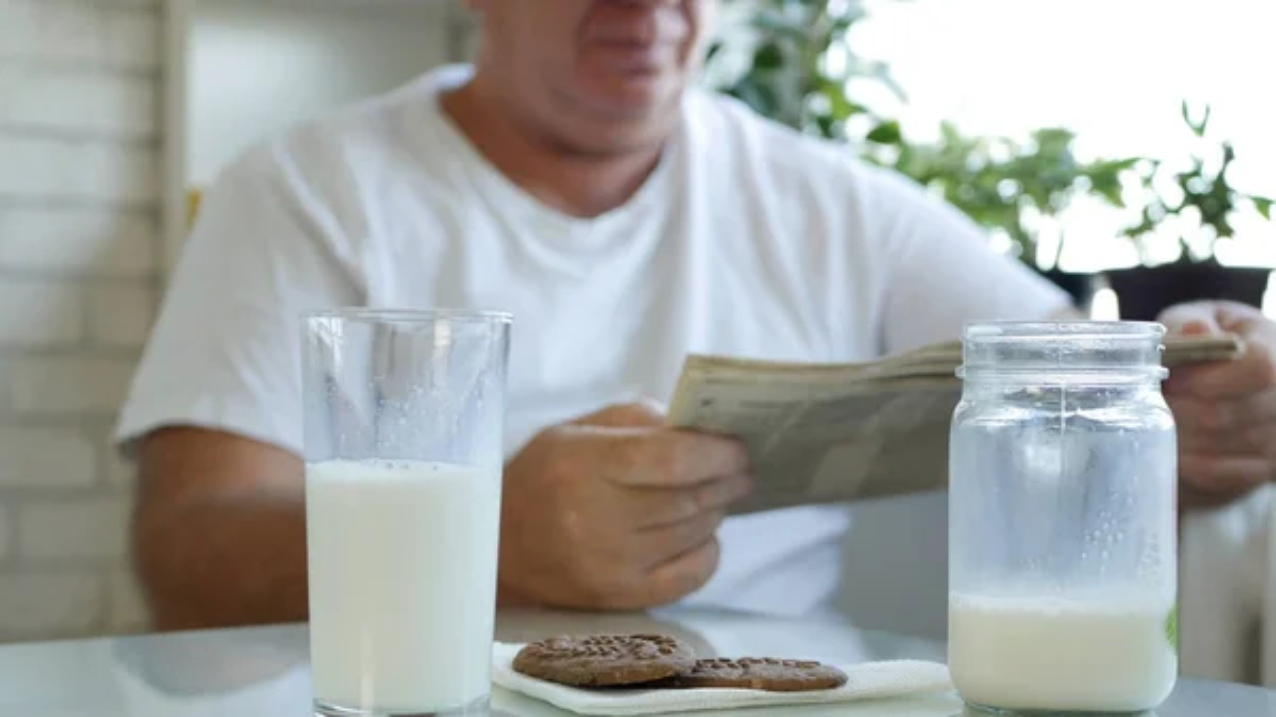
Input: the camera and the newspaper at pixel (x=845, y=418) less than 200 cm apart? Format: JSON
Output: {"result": true}
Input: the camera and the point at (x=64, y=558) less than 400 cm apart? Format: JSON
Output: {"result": true}
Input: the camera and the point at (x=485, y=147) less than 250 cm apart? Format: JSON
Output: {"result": true}
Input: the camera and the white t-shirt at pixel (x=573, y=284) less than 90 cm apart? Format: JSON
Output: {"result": false}
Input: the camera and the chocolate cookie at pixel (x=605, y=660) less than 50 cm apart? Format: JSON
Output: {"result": false}
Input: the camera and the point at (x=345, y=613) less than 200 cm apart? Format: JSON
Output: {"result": true}
